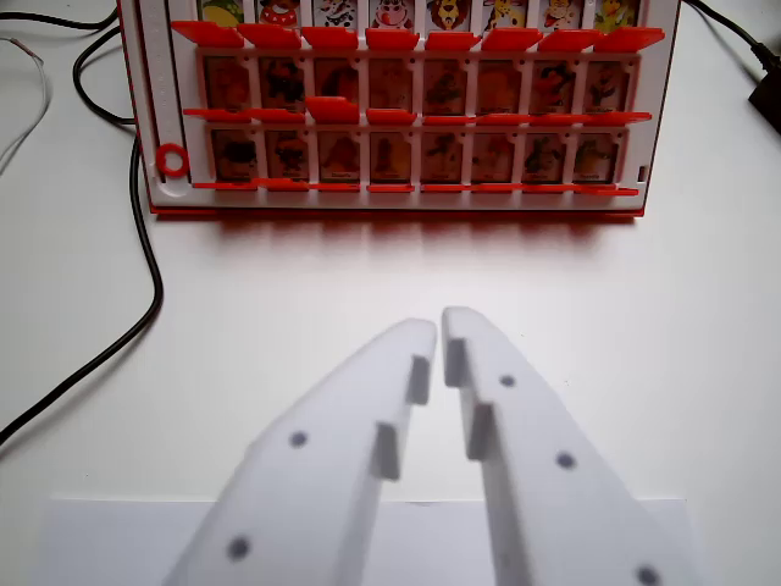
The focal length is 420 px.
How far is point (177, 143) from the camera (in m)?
0.252
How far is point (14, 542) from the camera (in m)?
0.180
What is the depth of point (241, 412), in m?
0.212
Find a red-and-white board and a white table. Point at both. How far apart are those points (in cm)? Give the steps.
Red-and-white board: at (402, 202), depth ≈ 26.3 cm
White table: at (683, 281), depth ≈ 25.5 cm
Difference across the image ≈ 17.6 cm
Depth difference = 26.3 − 25.5 = 0.8 cm
Straight-line distance = √(difference across the image² + depth difference²) = √(17.6² + 0.8²) = 17.6 cm
